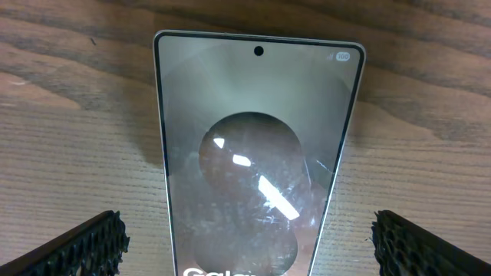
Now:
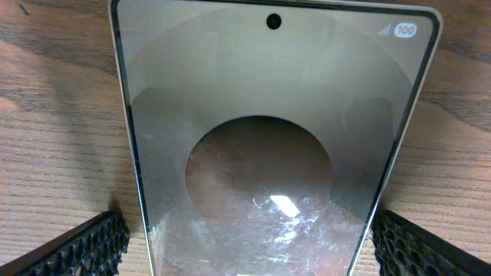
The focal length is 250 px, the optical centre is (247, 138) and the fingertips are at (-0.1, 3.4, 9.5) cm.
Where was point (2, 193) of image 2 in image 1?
[61, 171]
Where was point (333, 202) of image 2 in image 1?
[304, 174]
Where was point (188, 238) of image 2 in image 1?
[199, 205]
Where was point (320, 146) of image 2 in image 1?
[293, 134]
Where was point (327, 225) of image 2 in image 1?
[301, 193]
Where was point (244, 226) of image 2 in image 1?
[241, 194]
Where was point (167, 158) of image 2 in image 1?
[186, 143]
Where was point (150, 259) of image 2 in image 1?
[169, 222]
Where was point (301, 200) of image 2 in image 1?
[281, 173]
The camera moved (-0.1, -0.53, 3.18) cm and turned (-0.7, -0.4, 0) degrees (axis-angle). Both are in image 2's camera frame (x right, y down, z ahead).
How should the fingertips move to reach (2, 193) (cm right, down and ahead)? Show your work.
Same point in image 1: (61, 171)
Lens distortion: small
Without the rotation = (61, 171) rotated by (0.7, 0.4, 0) degrees = (64, 168)
Disparity in x = 64 - 2 = 62 px
Pixels from centre = 64 - 247 = -183 px
Depth = (focal length · move right - pixels from centre · move ahead) / disparity = (250 · (-0.1) - (-183) · 3.18) / 62 = (-25 - (-581.94)) / 62 = 556.94 / 62 = 9.0 cm
Right of the camera = (x - centre x) · depth / focal length = (2 - 247) · 9.0 / 250 = -8.8 cm
Down from the camera = (y - centre y) · depth / focal length = (193 - 138) · 9.0 / 250 = 2.0 cm
Offset = (right, down, depth) - fingertips = (-8.8, 2.0, 9.0) - (-0.1, 3.4, 9.5) = (-8.7, -1.4, -0.5) cm
Would closing now pinch that exact spot? no
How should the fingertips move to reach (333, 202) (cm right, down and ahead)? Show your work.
Same point in image 1: (304, 174)
Lens distortion: small
Without the rotation = (304, 174) rotated by (0.7, 0.4, 0) degrees = (306, 171)
Disparity in y = 171 - 202 = -31 px
Pixels from centre = 171 - 138 = 33 px
Depth = (focal length · move down - pixels from centre · move ahead) / disparity = (250 · (-0.53) - 33 · 3.18) / (-31) = (-132.5 - 104.94) / (-31) = -237.44 / (-31) = 7.7 cm
Right of the camera = (x - centre x) · depth / focal length = (333 - 247) · 7.7 / 250 = 2.6 cm
Down from the camera = (y - centre y) · depth / focal length = (202 - 138) · 7.7 / 250 = 2.0 cm
Offset = (right, down, depth) - fingertips = (2.6, 2.0, 7.7) - (-0.1, 3.4, 9.5) = (2.7, -1.4, -1.8) cm
Would closing now pinch that exact spot? no
